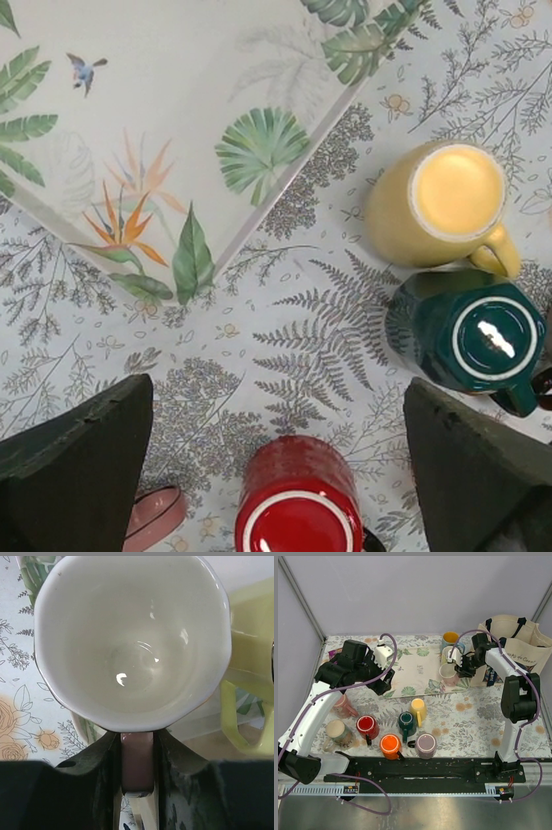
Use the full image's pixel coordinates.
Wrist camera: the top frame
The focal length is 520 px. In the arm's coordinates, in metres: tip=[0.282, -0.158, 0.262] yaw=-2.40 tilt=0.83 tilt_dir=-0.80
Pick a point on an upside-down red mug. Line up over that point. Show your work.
Upside-down red mug: at (296, 526)
Where the gripper would land: (290, 335)
Offset right in the picture ≈ 0.007 m
Offset up in the picture ≈ -0.115 m
Picture right, in the arm's axes = (cos(yaw), sin(yaw)) = (cos(-2.40), sin(-2.40)) = (-0.737, -0.675)
Picture up, in the arm's axes = (-sin(yaw), cos(yaw)) = (0.675, -0.737)
Move = offset right × picture right + offset up × picture up = 0.007 × (-0.737, -0.675) + (-0.115) × (0.675, -0.737) = (-0.083, 0.080) m
New position = tip + move = (0.282, -0.158) + (-0.083, 0.080) = (0.199, -0.078) m
Distance to move = √((-0.083)² + 0.080²) = 0.115 m
Lined up before the move (within 0.02 m)? 0.115 ≥ 0.02, so no
